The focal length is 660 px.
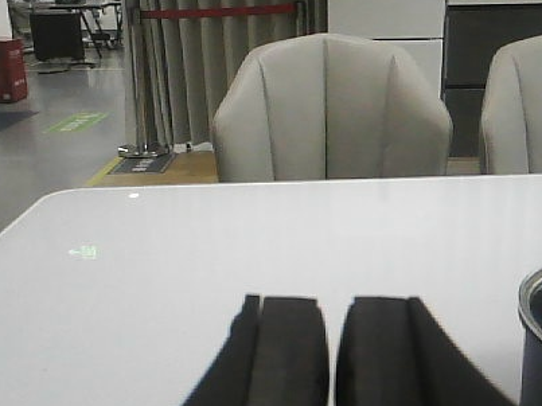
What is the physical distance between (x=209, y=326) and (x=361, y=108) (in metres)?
0.912

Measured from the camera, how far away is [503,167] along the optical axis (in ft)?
4.194

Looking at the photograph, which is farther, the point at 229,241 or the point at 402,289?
the point at 229,241

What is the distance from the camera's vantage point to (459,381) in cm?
8.9

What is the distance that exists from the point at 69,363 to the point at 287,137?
0.932 meters

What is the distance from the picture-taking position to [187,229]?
775 millimetres

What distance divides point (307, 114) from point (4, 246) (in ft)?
2.569

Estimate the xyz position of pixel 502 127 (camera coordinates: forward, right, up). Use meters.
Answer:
(1.271, 0.458, 0.150)

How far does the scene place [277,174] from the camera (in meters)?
1.401

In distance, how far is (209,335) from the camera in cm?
54.6

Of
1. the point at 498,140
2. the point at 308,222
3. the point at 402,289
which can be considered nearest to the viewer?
the point at 402,289

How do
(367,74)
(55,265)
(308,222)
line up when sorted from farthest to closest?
1. (367,74)
2. (308,222)
3. (55,265)

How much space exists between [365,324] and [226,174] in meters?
1.232

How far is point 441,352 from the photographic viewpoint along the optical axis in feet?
0.316

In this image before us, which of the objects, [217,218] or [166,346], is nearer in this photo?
[166,346]

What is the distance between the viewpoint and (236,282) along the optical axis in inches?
25.03

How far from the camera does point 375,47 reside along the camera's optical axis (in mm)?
1389

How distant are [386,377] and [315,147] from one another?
1.327 m

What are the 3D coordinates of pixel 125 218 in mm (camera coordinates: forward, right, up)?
(822, -175, -18)

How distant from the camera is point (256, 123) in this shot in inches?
53.40

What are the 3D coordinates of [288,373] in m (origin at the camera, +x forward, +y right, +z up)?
(0.094, 0.003, -0.024)

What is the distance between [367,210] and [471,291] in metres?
0.241

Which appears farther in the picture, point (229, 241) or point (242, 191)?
point (242, 191)
